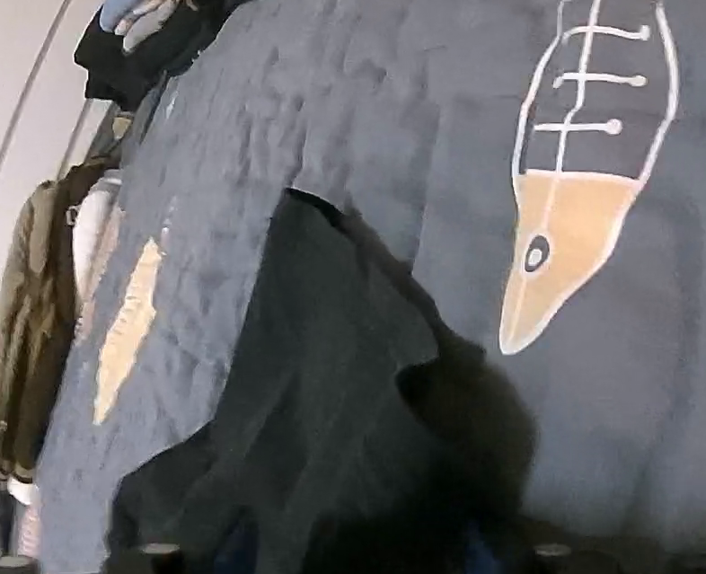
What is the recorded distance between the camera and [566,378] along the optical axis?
130 millimetres

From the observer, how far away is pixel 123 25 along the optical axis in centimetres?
93.9

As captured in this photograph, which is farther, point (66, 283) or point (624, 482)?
point (66, 283)

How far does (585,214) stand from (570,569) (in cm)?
8.0

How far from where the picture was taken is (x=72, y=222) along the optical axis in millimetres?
1310

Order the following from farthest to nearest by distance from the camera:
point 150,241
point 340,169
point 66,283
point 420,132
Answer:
point 66,283 > point 150,241 > point 340,169 > point 420,132

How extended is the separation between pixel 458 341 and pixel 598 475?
0.06m

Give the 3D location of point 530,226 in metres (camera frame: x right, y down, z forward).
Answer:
(0.042, -0.015, 0.156)

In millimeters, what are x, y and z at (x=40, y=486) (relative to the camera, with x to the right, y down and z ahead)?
(-563, 346, 1070)

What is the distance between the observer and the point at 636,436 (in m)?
0.11

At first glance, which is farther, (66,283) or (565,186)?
(66,283)

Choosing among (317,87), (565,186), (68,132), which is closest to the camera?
(565,186)

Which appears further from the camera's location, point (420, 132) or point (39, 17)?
point (39, 17)

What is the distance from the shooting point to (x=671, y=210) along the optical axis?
0.12m

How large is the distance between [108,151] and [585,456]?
150.5 cm

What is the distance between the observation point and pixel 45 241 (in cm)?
128.2

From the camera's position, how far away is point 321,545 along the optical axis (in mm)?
144

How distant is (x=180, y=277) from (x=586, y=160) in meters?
0.42

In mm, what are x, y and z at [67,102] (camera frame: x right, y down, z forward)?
(-678, -455, 1464)

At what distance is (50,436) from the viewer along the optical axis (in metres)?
1.14

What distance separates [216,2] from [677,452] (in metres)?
0.83

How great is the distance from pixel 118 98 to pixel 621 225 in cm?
150.4

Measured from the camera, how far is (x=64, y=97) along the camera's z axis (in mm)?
1460
